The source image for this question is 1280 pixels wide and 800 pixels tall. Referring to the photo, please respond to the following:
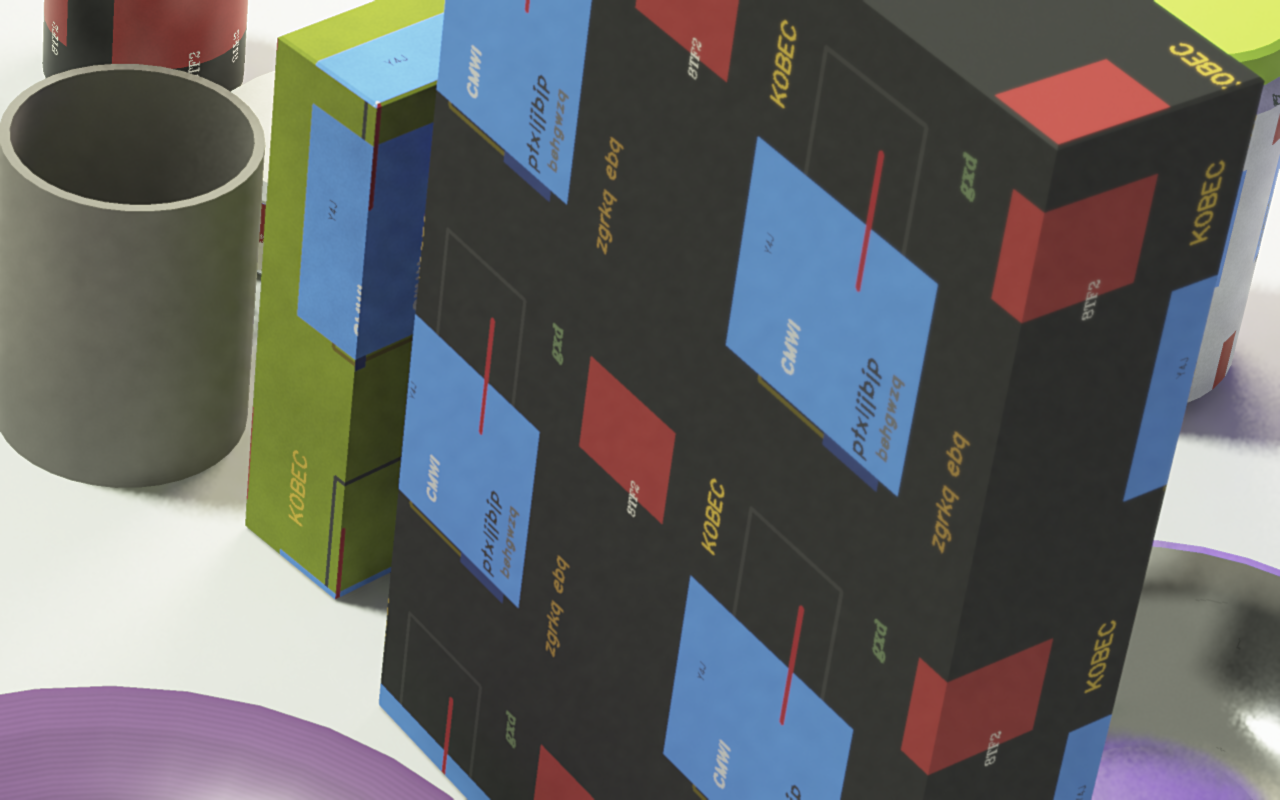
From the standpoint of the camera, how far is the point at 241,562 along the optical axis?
1142 millimetres

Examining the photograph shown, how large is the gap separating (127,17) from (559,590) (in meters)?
0.356

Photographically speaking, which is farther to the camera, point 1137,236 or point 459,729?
point 459,729

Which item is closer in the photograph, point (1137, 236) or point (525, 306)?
point (1137, 236)

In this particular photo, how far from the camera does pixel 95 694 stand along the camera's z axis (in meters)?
1.062

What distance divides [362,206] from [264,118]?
0.215 metres

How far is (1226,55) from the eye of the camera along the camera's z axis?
82.7cm

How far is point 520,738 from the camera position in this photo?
3.411ft

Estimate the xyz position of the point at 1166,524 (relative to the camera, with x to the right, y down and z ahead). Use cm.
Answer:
(15.8, 3.7, 120.4)

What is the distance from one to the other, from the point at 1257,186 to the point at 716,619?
328 millimetres

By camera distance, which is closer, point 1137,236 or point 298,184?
point 1137,236

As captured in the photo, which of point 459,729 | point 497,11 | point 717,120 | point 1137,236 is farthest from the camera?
point 459,729

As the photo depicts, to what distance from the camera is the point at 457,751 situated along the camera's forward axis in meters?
1.070

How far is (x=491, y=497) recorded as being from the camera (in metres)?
1.016

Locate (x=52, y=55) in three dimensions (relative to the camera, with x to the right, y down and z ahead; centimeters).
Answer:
(-19.1, -11.2, 130.7)

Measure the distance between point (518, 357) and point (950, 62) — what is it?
203mm

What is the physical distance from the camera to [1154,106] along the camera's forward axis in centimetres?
80.8

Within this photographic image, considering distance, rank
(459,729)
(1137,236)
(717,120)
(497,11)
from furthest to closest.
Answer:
(459,729)
(497,11)
(717,120)
(1137,236)

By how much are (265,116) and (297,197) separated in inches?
7.57

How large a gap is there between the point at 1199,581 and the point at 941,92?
346mm

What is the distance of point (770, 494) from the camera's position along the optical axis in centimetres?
91.1

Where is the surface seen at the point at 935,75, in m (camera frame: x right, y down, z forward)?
(0.060, -0.066, 0.817)

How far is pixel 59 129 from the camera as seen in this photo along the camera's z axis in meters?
1.163
